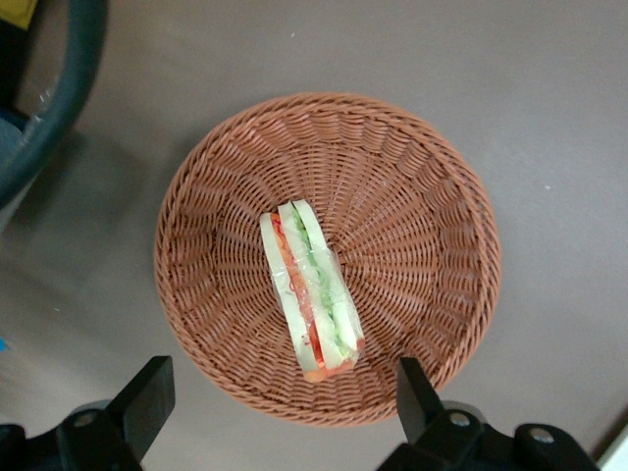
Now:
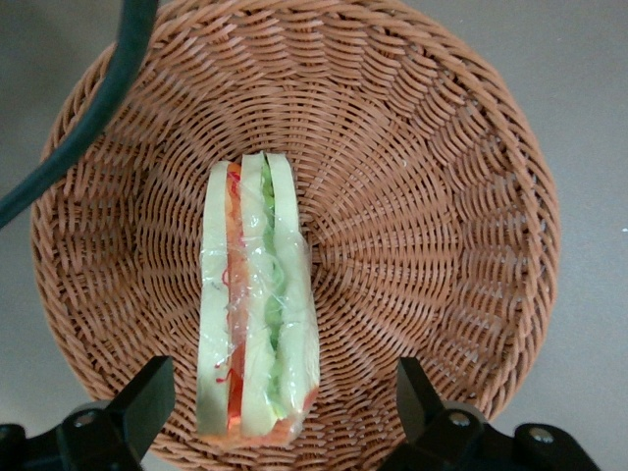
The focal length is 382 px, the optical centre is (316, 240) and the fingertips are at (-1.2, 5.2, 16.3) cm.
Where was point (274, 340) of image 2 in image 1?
[331, 314]
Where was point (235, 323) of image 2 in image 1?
[306, 310]
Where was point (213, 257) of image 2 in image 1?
[280, 276]
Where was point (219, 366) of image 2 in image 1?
[304, 336]
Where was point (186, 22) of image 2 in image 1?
[226, 138]
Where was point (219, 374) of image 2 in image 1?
[305, 340]
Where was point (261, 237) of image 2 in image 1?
[306, 257]
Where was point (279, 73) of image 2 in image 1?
[286, 146]
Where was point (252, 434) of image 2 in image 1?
[332, 367]
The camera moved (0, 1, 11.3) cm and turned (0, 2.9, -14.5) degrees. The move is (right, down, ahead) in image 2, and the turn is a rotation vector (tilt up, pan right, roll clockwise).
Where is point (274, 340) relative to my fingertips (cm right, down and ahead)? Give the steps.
In image 1: (331, 314)
Lens distortion: small
Without the rotation = (331, 314) rotated by (0, -2.9, 14.5) degrees = (293, 313)
Disparity in y = 313 - 340 = -27 px
Pixels from centre = 313 - 240 = 73 px
Depth = (focal length * move down - pixels from centre * move ahead) / disparity = (382 * 1 - 73 * 11.3) / (-27) = (382 - 824.9) / (-27) = -442.9 / (-27) = 16.4 cm
Right of the camera = (x - centre x) * depth / focal length = (274 - 316) * 16.4 / 382 = -1.8 cm
Down from the camera = (y - centre y) * depth / focal length = (340 - 240) * 16.4 / 382 = 4.3 cm
From the fingertips = (right, down, depth) - fingertips = (-1.8, 4.3, 16.4) - (-1.2, 5.2, 16.3) = (-0.6, -0.9, 0.1) cm
Between the fingers? yes
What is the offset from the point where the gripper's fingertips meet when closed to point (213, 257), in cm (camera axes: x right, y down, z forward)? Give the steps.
In image 1: (280, 276)
Lens distortion: small
Without the rotation = (280, 276) rotated by (0, -2.9, 14.5) degrees = (253, 264)
Disparity in x = 253 - 213 = 40 px
Pixels from centre = 253 - 316 = -63 px
Depth = (focal length * move right - pixels from centre * move ahead) / disparity = (382 * 0 - (-63) * 11.3) / 40 = (0 - (-711.9)) / 40 = 711.9 / 40 = 17.8 cm
Right of the camera = (x - centre x) * depth / focal length = (213 - 316) * 17.8 / 382 = -4.8 cm
Down from the camera = (y - centre y) * depth / focal length = (257 - 240) * 17.8 / 382 = 0.8 cm
From the fingertips = (right, down, depth) - fingertips = (-4.8, 0.8, 17.8) - (-1.2, 5.2, 16.3) = (-3.6, -4.4, 1.5) cm
Between the fingers? no
